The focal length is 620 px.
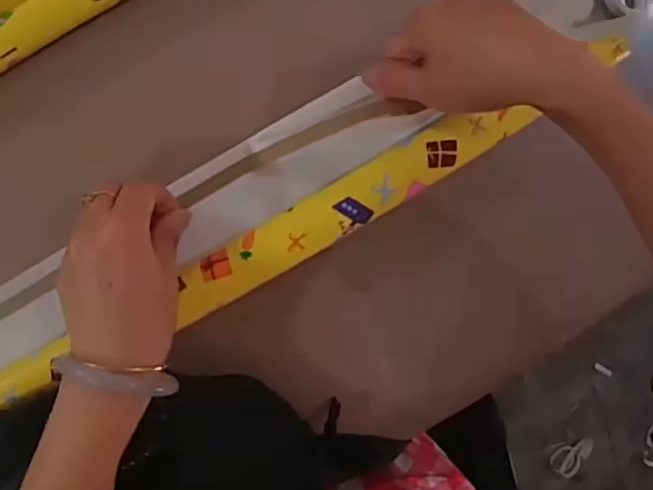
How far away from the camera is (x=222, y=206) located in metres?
0.383

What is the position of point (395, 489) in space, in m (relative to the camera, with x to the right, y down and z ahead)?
(0.062, 0.199, 0.475)

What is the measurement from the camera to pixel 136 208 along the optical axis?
314mm

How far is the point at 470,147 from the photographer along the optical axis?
14.46 inches

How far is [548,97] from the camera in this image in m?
0.280

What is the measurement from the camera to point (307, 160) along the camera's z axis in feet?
1.248

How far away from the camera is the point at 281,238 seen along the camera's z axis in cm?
35.6

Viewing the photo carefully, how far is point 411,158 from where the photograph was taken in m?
0.364

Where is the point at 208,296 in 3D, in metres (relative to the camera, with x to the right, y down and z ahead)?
(-0.069, 0.030, 0.355)

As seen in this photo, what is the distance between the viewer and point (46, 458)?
27.9cm

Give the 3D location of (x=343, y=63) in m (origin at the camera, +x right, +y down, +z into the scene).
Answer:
(0.012, -0.112, 0.372)

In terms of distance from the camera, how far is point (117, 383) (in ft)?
0.948
